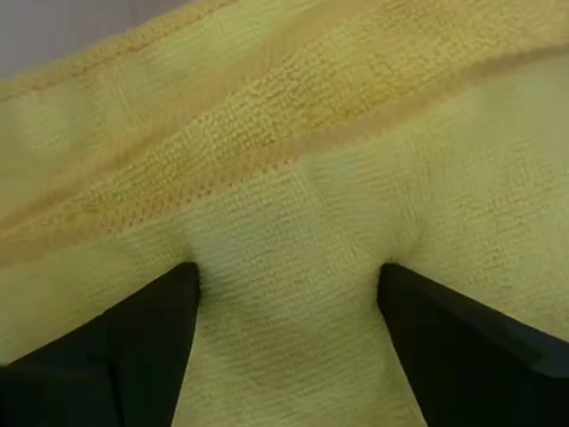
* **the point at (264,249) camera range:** 10cm
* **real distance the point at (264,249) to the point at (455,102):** 6cm
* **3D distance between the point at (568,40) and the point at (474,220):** 5cm
